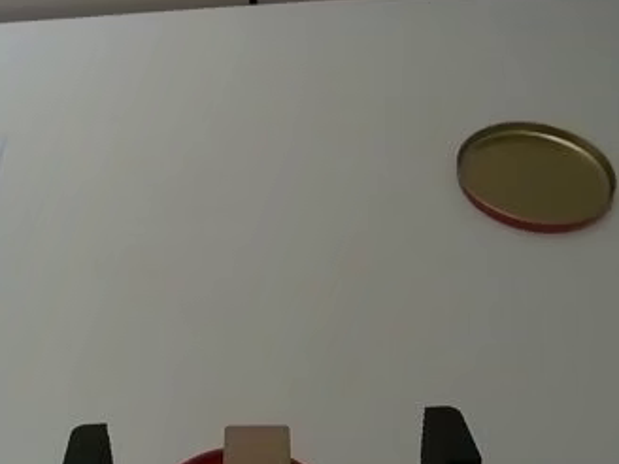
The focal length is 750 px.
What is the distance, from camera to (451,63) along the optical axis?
39.0 centimetres

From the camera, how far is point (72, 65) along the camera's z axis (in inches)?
14.90

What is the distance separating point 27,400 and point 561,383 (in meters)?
0.190

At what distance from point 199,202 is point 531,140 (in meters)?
0.155

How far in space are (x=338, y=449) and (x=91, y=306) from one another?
110 millimetres

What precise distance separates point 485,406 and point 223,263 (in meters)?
0.114

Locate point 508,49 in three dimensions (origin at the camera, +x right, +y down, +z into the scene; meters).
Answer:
(0.103, -0.095, 0.398)

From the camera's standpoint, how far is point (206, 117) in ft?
1.169

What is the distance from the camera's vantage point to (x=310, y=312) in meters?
0.287

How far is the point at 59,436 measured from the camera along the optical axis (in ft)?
0.810

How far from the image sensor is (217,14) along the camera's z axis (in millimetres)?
412

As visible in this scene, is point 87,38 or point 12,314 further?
point 87,38

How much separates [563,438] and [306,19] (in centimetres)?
25.7

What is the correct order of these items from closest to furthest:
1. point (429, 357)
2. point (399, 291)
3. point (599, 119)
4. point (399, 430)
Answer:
point (399, 430) < point (429, 357) < point (399, 291) < point (599, 119)

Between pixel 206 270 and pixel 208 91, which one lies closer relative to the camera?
pixel 206 270

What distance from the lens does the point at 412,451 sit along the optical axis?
25.0 cm

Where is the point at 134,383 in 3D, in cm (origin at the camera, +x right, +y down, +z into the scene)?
(-6.3, 5.5, 26.2)

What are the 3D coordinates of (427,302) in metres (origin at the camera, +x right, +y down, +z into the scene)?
(0.045, 0.028, 0.292)

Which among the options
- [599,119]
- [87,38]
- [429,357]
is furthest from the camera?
[87,38]

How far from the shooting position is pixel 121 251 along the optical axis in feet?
0.989

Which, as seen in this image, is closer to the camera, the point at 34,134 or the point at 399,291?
the point at 399,291

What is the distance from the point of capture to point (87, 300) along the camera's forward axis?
11.19 inches

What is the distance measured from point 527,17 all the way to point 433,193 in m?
0.147
